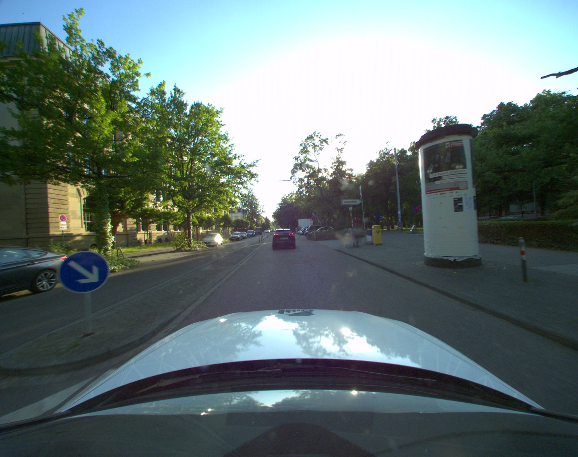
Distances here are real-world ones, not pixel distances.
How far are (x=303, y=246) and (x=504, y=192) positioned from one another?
27582 mm

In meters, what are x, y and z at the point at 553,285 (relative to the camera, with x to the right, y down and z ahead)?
(5.21, 1.15, 4.33)

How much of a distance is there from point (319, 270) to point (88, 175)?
12.1m

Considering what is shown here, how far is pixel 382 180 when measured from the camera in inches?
1119

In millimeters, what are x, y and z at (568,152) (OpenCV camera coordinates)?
(16234, -4342, 12747)

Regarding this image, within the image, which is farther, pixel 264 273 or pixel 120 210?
pixel 120 210

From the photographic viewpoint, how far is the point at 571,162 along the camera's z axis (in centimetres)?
1272

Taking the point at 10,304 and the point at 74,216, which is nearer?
the point at 10,304

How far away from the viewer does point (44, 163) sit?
8.63 m

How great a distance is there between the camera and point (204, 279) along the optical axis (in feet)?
22.1

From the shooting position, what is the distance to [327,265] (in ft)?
28.5

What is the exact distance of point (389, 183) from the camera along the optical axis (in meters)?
30.2

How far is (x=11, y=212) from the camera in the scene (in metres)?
18.3

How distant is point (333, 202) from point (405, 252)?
787 inches

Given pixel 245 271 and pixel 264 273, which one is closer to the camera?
pixel 264 273

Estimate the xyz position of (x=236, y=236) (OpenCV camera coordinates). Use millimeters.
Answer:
(-9654, 1591, 36948)

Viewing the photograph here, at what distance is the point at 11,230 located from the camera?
18286mm

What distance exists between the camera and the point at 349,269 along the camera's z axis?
7.65m

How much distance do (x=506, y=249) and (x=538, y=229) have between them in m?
1.40

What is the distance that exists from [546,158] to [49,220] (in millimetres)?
37473

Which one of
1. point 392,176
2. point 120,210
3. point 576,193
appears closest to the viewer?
point 576,193

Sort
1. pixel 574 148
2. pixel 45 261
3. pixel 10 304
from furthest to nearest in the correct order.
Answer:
1. pixel 574 148
2. pixel 45 261
3. pixel 10 304

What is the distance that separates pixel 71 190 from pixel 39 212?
3.16 metres
